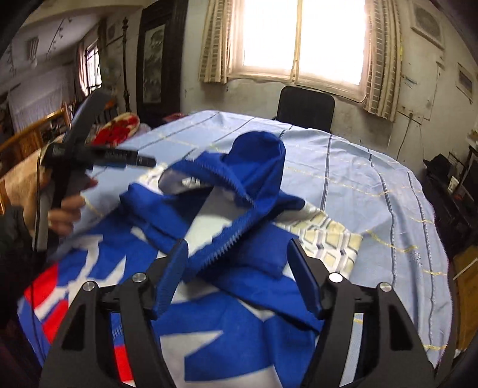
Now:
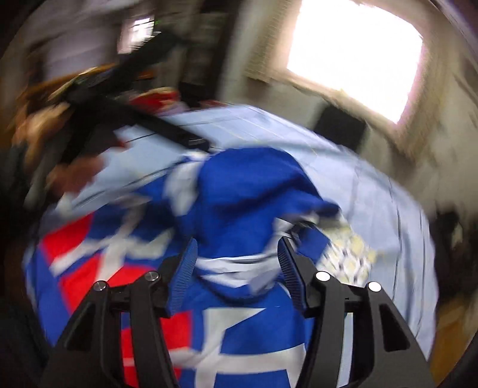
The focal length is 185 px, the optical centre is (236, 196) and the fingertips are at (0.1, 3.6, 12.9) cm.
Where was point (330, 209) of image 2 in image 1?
[295, 201]
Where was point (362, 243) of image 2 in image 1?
[341, 227]
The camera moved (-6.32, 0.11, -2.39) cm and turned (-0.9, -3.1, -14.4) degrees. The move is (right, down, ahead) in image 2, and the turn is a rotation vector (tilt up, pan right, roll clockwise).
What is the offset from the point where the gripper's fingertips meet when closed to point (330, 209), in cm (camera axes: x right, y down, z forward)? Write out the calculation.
Same point in image 1: (295, 201)
Lens distortion: too large to triangulate
Depth by eye ≈ 25.8 cm
Right of the camera ≈ 14.5 cm
Down from the camera ≈ 2.1 cm
From the fingertips = (right, down, depth) - fingertips = (14.5, 2.1, 25.8) - (0.1, 3.6, 12.9) = (14.4, -1.5, 12.9) cm
Is that point where the fingertips would close? no
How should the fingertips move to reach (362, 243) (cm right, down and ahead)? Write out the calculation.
Same point in image 1: (341, 227)
Lens distortion: too large to triangulate
Depth by eye ≈ 24.1 cm
Right of the camera ≈ 20.3 cm
Down from the camera ≈ 7.6 cm
From the fingertips = (right, down, depth) - fingertips = (20.3, 7.6, 24.1) - (0.1, 3.6, 12.9) = (20.2, 4.0, 11.2) cm
Is that point where the fingertips would close? no
